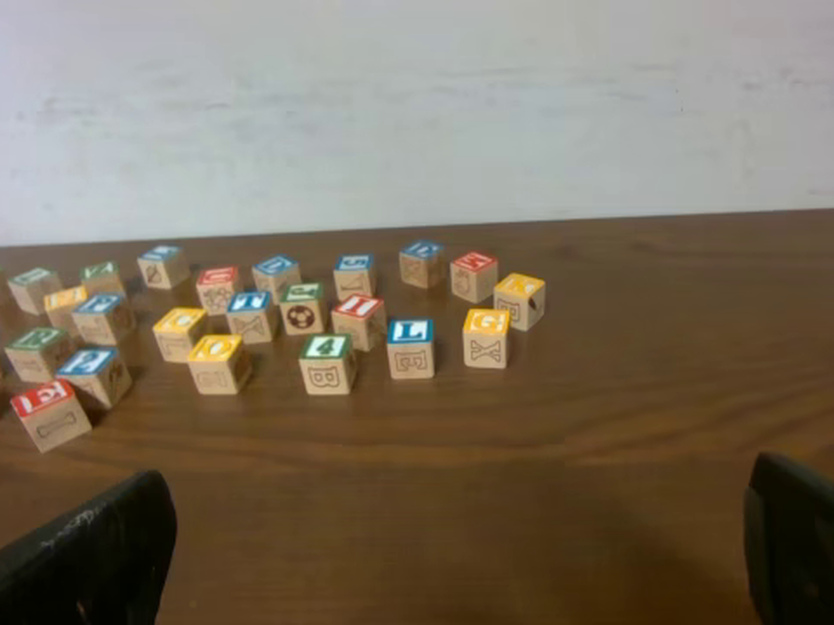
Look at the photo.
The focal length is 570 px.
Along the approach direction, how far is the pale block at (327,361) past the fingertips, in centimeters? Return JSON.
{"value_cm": 25.2}

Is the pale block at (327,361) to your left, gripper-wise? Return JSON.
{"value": true}

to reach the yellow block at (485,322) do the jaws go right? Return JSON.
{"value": true}

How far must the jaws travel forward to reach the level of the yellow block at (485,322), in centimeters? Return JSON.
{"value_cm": 28.5}

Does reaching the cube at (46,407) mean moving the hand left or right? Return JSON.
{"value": "left"}

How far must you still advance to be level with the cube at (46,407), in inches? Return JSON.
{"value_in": 8.4}

